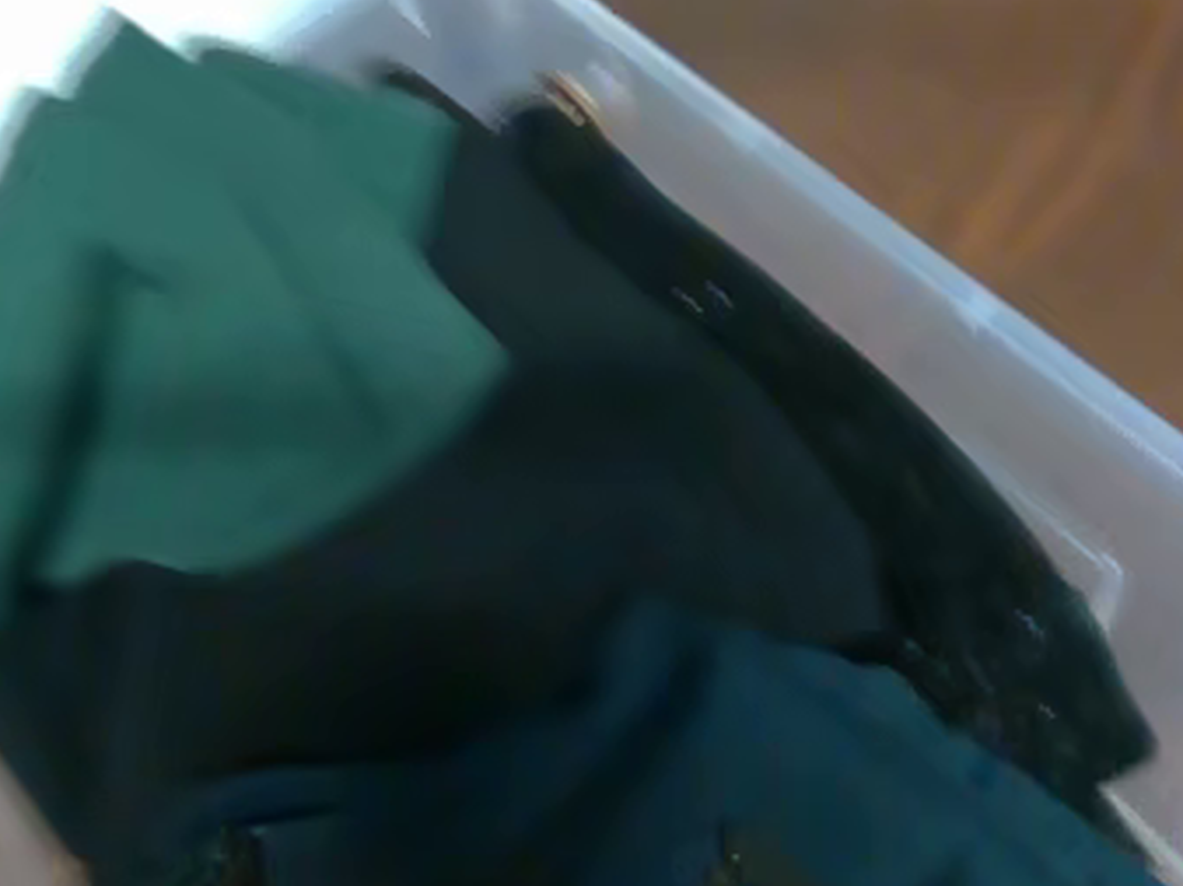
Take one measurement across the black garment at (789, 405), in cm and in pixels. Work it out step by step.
True span ≈ 23.8 cm
Edge pixels: (549, 105), (1115, 813)
Span in pixels = √((1115 − 549)² + (813 − 105)²) = 906 px
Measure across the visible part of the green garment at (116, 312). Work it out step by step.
True span ≈ 11.5 cm
Edge pixels: (60, 100), (185, 570)
Span in pixels = √((185 − 60)² + (570 − 100)²) = 486 px
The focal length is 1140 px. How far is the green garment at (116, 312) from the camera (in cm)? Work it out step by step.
Distance from the camera = focal length × true span / span in pixels = 1140 × 11.5 / 486 = 27.0 cm
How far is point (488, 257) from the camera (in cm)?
28.8
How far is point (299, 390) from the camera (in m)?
0.26
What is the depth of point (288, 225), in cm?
27.6
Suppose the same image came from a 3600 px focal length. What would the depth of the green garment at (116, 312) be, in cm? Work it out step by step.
Distance from the camera = focal length × true span / span in pixels = 3600 × 11.5 / 486 = 85.2 cm
